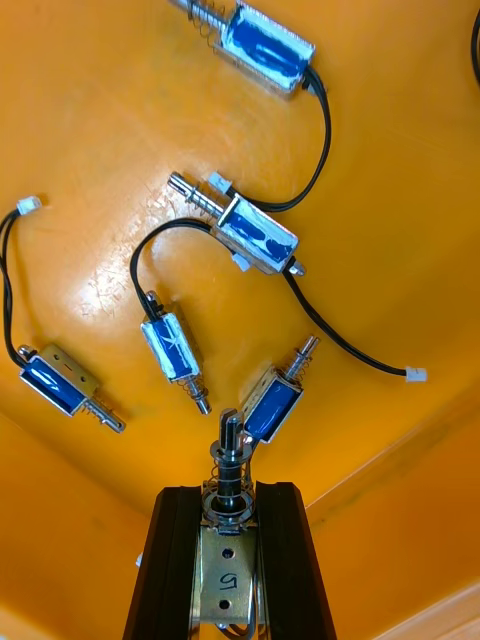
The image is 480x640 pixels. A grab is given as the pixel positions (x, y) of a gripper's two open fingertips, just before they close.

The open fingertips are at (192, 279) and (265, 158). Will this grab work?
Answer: Yes

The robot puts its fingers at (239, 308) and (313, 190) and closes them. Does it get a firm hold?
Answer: No

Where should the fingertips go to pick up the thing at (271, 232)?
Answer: [[197, 264], [262, 171]]

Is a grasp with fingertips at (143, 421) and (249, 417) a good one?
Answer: No

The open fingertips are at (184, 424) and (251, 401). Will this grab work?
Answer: No

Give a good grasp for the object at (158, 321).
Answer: [[130, 341], [215, 318]]

